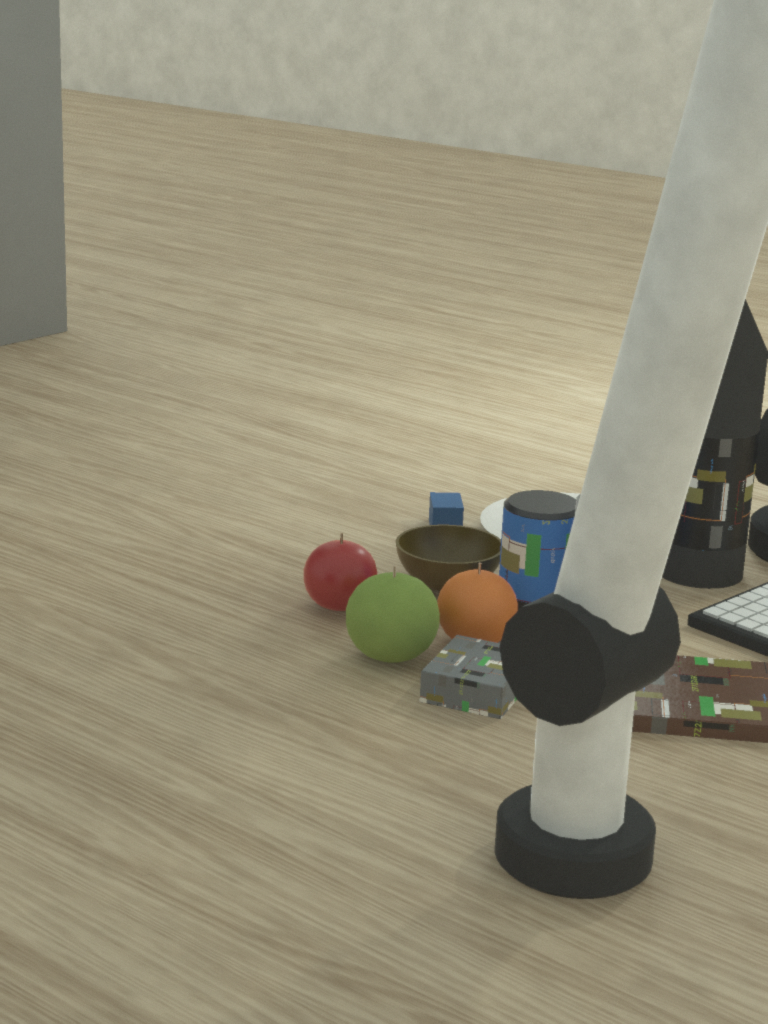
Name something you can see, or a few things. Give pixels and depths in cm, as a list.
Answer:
- block [446, 509]: 185.9 cm
- box [468, 678]: 146.8 cm

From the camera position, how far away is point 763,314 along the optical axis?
2.893 m

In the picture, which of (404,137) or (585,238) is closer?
(585,238)

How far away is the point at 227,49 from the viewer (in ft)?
16.291

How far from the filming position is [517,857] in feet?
3.998

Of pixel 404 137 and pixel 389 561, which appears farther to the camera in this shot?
pixel 404 137

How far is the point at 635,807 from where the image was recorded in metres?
1.262

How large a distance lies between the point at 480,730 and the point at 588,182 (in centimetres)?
284.0

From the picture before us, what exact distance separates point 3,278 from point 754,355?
121.4 cm

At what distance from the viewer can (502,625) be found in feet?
5.160

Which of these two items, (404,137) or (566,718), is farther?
(404,137)

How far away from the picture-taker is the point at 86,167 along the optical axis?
13.235 ft

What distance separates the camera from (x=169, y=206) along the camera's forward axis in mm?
3611

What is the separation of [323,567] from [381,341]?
1.045m

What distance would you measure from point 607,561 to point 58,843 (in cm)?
44.0

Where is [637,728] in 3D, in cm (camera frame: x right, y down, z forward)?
(20.7, 17.7, 145.1)

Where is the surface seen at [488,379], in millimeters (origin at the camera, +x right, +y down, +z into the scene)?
(145, -183, 2456)

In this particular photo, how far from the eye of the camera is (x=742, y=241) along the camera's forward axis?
104.3 cm
